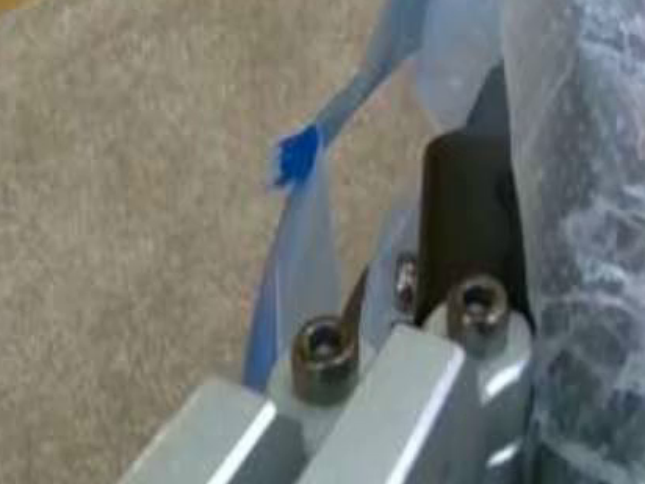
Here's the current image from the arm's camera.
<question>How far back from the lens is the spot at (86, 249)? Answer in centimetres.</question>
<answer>50.5</answer>
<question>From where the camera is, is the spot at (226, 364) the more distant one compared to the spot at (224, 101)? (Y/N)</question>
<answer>N.</answer>
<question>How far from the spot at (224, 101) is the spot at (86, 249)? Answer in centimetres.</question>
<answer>12.2</answer>
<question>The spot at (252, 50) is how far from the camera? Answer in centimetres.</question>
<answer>58.6</answer>
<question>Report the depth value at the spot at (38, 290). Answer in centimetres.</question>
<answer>49.1</answer>
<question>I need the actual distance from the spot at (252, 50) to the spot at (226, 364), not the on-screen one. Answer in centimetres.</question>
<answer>19.7</answer>
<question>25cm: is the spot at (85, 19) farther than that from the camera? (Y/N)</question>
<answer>Y.</answer>
